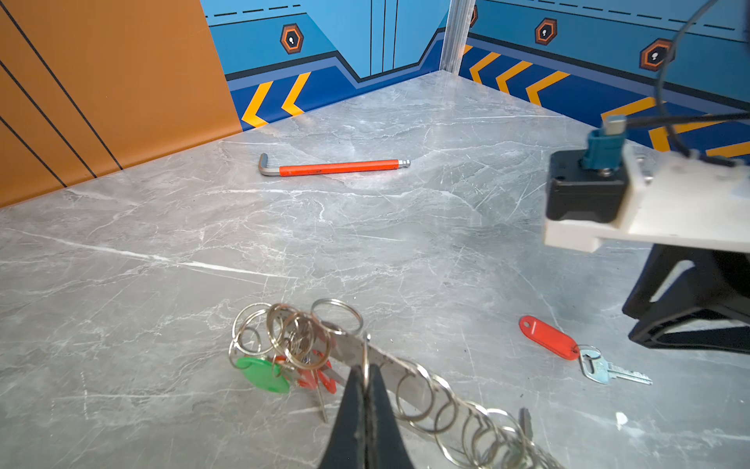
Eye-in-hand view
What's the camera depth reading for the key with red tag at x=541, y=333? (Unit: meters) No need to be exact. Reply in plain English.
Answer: Looks like 0.24 metres.
